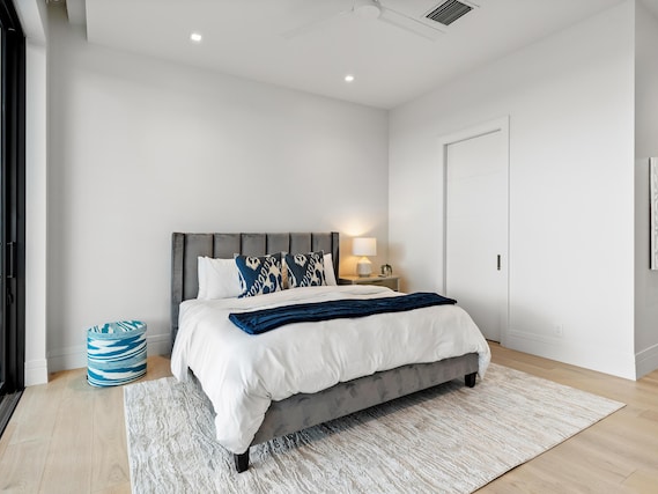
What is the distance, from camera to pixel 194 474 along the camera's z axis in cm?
187

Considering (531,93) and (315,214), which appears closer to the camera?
(531,93)

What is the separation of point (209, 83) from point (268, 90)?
0.68 meters

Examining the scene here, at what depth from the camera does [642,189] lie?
10.4ft

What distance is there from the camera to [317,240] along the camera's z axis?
4.61m

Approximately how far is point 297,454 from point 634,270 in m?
2.91

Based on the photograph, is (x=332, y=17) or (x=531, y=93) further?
(x=531, y=93)

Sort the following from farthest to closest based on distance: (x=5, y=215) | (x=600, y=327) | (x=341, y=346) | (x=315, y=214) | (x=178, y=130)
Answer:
(x=315, y=214) > (x=178, y=130) > (x=600, y=327) > (x=5, y=215) > (x=341, y=346)

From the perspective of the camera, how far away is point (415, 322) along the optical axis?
261cm

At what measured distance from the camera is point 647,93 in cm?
324

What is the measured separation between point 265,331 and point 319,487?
0.79 meters

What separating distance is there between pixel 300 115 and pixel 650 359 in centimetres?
418

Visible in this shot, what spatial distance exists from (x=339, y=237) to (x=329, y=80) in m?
1.85

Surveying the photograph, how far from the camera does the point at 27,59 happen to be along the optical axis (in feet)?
9.58

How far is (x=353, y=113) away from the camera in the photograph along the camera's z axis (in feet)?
16.7

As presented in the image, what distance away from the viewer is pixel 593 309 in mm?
3333

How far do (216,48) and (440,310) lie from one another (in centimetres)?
307

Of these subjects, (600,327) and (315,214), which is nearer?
(600,327)

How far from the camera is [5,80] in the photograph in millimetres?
2785

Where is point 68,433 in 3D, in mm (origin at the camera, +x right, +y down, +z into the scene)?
(-1539, 1101, 2259)

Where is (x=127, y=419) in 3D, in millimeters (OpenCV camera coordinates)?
(-1273, 1089, 2422)

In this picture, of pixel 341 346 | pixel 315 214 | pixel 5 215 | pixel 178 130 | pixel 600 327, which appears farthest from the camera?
pixel 315 214

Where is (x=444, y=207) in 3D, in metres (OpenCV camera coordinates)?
(1.39, -0.47, 4.71)
